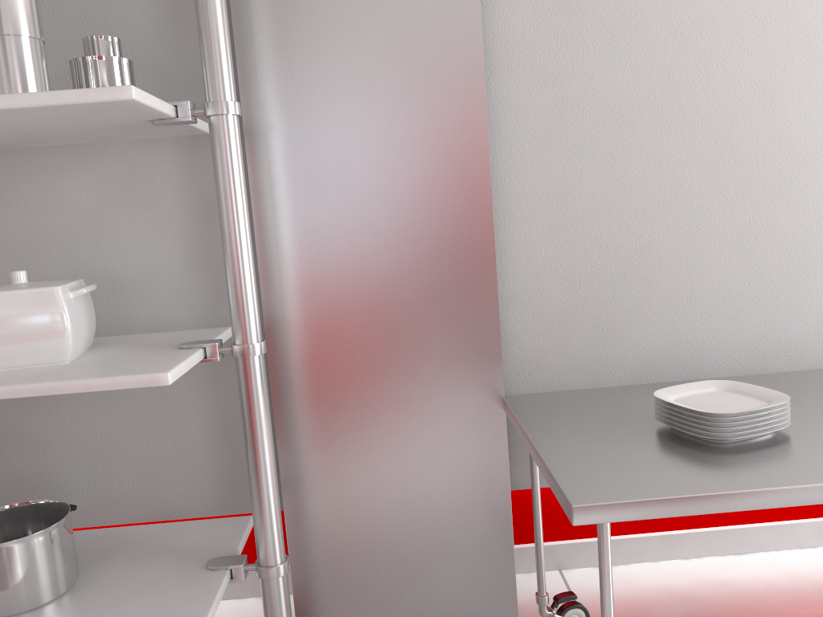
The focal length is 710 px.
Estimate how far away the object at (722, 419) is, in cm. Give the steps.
Edges: (654, 411), (790, 414)
Real size ≈ 28.2 cm
Size in the image = √((790 - 654)² + (414 - 411)²) = 136 px
Depth = focal length · real size / size in the image = 710 · 28.2 / 136 = 147.2 cm
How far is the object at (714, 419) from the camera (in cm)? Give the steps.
Edges: (654, 413), (790, 415)
Real size ≈ 28.2 cm
Size in the image = √((790 - 654)² + (415 - 413)²) = 136 px
Depth = focal length · real size / size in the image = 710 · 28.2 / 136 = 147.2 cm
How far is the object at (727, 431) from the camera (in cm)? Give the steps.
Edges: (672, 429), (789, 424)
Real size ≈ 24.4 cm
Size in the image = √((789 - 672)² + (429 - 424)²) = 117 px
Depth = focal length · real size / size in the image = 710 · 24.4 / 117 = 148.1 cm
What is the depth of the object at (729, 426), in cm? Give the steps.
Edges: (656, 418), (789, 415)
Real size ≈ 27.7 cm
Size in the image = √((789 - 656)² + (418 - 415)²) = 133 px
Depth = focal length · real size / size in the image = 710 · 27.7 / 133 = 147.9 cm
